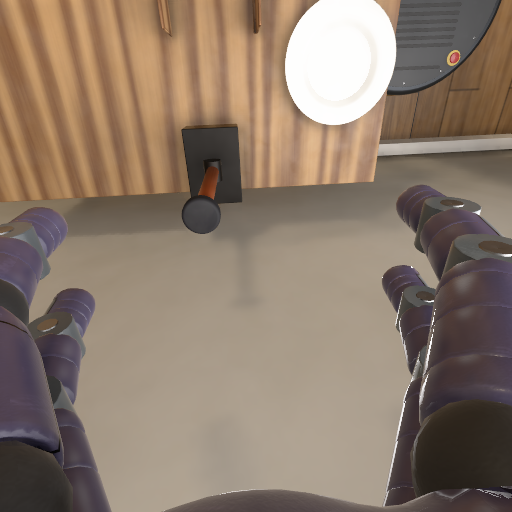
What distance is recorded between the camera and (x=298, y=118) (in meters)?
0.59

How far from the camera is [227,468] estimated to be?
0.843 feet

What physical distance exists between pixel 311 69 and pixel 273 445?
23.02 inches

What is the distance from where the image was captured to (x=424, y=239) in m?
0.11

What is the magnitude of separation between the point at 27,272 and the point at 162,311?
14.48 inches

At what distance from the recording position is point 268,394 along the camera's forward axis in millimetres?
318

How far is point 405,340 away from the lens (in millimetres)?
125

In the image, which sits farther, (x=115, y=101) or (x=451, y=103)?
(x=451, y=103)

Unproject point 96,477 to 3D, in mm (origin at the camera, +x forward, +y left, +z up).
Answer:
(83, 44, -61)

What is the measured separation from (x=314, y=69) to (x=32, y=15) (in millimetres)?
475

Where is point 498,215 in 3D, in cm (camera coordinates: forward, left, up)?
(72.4, -58.3, 9.7)

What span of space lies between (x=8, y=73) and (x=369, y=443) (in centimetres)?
76.3

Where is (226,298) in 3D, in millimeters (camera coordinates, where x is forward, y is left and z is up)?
(471, 46, -67)

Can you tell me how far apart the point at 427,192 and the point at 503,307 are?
86mm

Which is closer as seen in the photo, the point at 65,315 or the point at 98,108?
the point at 65,315

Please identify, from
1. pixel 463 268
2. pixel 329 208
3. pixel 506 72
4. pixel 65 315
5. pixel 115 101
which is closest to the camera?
pixel 463 268

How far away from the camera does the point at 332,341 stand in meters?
0.38

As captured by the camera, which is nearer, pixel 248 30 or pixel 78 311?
pixel 78 311

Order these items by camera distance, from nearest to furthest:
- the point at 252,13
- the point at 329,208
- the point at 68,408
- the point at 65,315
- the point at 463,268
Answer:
the point at 463,268 < the point at 68,408 < the point at 65,315 < the point at 252,13 < the point at 329,208

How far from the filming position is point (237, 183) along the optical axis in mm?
580

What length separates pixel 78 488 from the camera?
7.5 cm

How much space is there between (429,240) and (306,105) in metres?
0.54

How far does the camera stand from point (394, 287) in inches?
6.03
